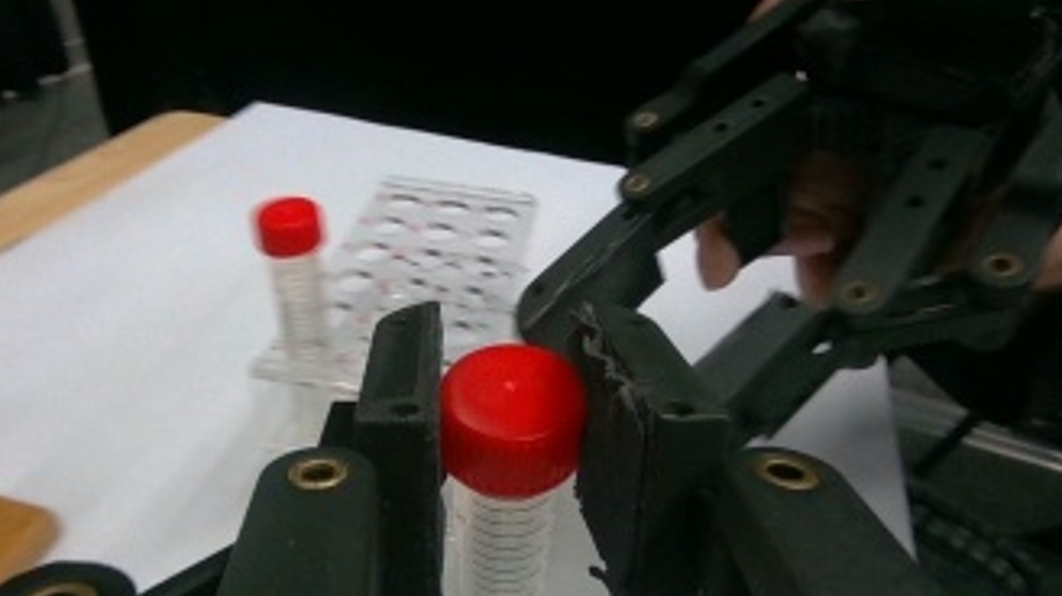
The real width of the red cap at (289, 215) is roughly two centimetres.
